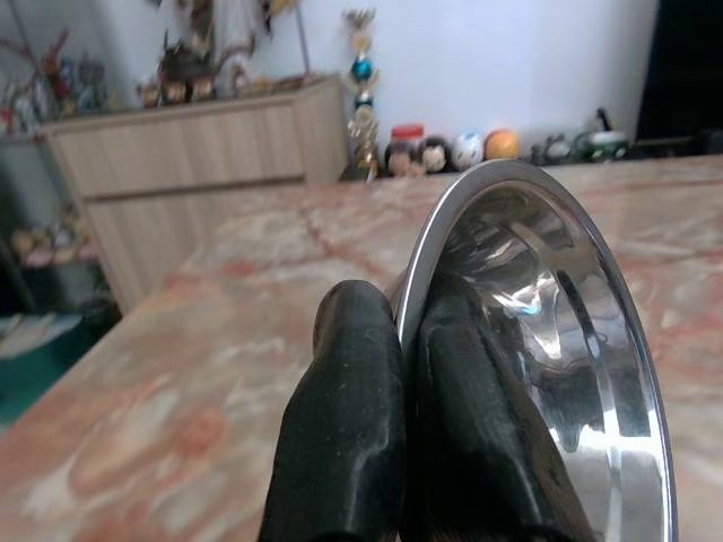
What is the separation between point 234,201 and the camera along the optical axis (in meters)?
1.081

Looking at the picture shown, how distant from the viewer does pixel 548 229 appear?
165 mm

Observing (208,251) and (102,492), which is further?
(208,251)

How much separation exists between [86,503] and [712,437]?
1.294ft

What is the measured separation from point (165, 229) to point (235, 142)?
317mm

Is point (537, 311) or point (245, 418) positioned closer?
point (537, 311)

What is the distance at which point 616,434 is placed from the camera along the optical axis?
0.602 feet

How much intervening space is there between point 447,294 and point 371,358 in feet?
0.093

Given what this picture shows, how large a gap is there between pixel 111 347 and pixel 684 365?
0.510m

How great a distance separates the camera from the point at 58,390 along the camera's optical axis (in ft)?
1.320

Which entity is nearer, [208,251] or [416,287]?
[416,287]

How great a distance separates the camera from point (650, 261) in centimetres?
47.7

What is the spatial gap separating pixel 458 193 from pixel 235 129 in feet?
3.216

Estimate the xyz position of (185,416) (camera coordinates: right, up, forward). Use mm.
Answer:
(-136, -113, 349)

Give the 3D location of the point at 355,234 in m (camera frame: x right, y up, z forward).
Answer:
(-0.010, 0.052, 0.651)

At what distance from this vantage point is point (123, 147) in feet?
3.413

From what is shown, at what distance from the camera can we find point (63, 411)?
374mm

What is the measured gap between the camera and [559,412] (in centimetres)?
18.2

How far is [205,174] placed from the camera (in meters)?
1.049

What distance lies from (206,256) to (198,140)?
18.91 inches

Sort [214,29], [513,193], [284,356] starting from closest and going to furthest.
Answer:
[513,193] < [284,356] < [214,29]

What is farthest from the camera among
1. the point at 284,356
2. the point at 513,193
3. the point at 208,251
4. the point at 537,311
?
the point at 208,251

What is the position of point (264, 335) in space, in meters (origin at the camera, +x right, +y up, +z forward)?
(-0.094, -0.063, 0.438)
